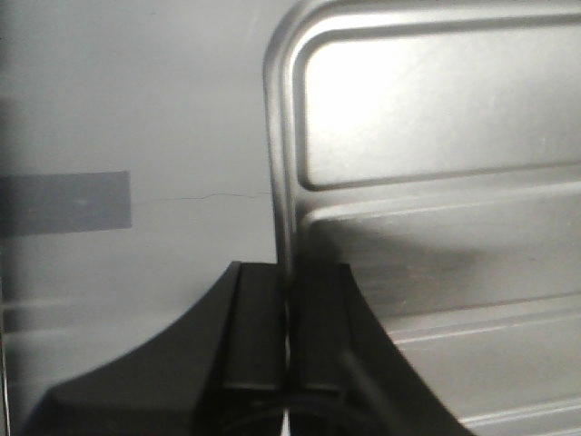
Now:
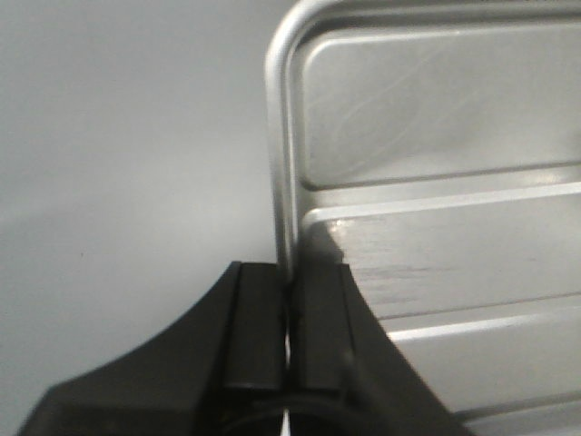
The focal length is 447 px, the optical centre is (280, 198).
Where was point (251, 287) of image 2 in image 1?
on the gripper
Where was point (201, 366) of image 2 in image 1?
on the gripper
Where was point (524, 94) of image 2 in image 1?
[520, 96]
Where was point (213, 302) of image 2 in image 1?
on the gripper
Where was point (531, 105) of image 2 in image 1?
[527, 108]
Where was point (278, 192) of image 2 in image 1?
[275, 194]
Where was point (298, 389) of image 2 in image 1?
on the gripper
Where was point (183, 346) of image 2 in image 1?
on the gripper
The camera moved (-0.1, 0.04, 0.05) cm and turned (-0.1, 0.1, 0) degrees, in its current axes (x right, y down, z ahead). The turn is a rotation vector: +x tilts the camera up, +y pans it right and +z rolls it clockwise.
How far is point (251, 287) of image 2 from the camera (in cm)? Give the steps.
Same point in image 1: it moves with the camera, so can't triangulate
Estimated depth ≈ 10.2 cm
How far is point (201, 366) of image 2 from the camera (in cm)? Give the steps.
Same point in image 1: it moves with the camera, so can't triangulate
Estimated depth ≈ 6.8 cm
